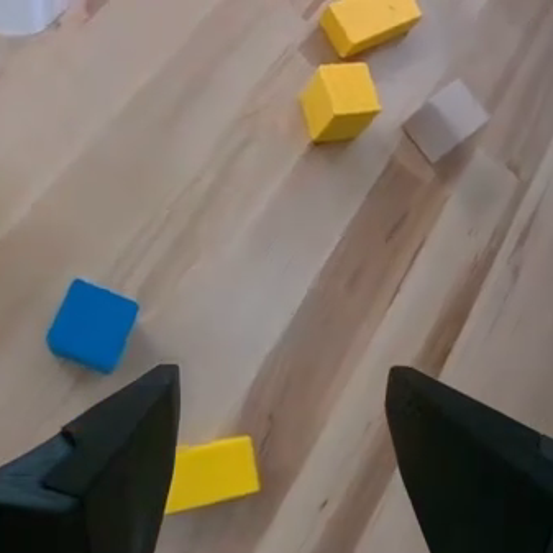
the small blue cube at (91, 325) lateral offset from the fingertips	Left: 7 cm
the small blue cube at (91, 325) along-axis offset from the jaw tips	11 cm
